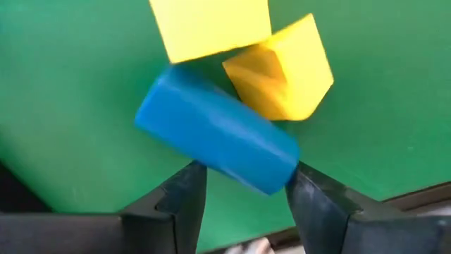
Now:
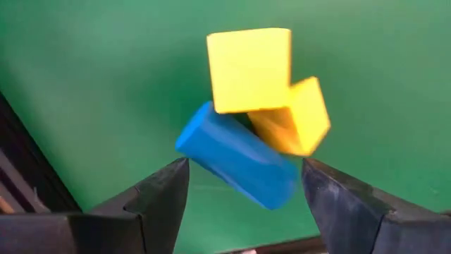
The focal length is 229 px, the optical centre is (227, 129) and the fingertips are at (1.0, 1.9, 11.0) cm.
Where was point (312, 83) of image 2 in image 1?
[308, 22]
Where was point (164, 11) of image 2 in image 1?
out of view
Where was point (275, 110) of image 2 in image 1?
[257, 55]
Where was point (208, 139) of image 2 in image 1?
[168, 103]
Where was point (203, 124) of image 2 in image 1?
[161, 89]
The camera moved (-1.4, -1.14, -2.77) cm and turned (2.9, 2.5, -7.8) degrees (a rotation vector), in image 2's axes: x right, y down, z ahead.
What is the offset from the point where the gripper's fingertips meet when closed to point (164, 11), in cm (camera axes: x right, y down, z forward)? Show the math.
In image 1: out of view, so can't triangulate
Depth by eye ≈ 10.7 cm
Right of the camera = (x − centre x) × depth / focal length = (164 − 227) × 10.7 / 229 = -2.9 cm
Down from the camera = (y − centre y) × depth / focal length = (11 − 129) × 10.7 / 229 = -5.5 cm
From the fingertips = (right, down, depth) − fingertips = (-2.9, -5.5, 10.7) − (1.0, 1.9, 11.0) = (-3.9, -7.4, -0.3) cm
Between the fingers? no
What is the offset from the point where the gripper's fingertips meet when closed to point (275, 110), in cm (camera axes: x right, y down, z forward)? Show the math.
In image 1: (257, 55)
Lens distortion: small
Without the rotation = (257, 55) rotated by (-2.9, -2.5, 7.8) degrees = (255, 72)
Disparity in y = 72 − 110 = -38 px
Pixels from centre = 72 − 129 = -57 px
Depth = (focal length × move down − pixels from centre × move ahead) / disparity = (229 × (-1.14) − (-57) × (-2.77)) / (-38) = (-261.06 − 157.89) / (-38) = -418.95 / (-38) = 11.0 cm
Right of the camera = (x − centre x) × depth / focal length = (275 − 227) × 11.0 / 229 = 2.3 cm
Down from the camera = (y − centre y) × depth / focal length = (110 − 129) × 11.0 / 229 = -0.9 cm
From the fingertips = (right, down, depth) − fingertips = (2.3, -0.9, 11.0) − (1.0, 1.9, 11.0) = (1.3, -2.8, 0.0) cm
Between the fingers? no
